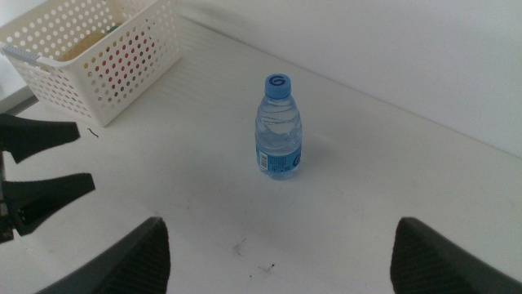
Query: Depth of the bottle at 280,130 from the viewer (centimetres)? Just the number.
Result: 46.5
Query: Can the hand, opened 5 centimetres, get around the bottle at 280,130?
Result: no
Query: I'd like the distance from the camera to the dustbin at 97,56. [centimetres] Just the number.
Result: 53.9
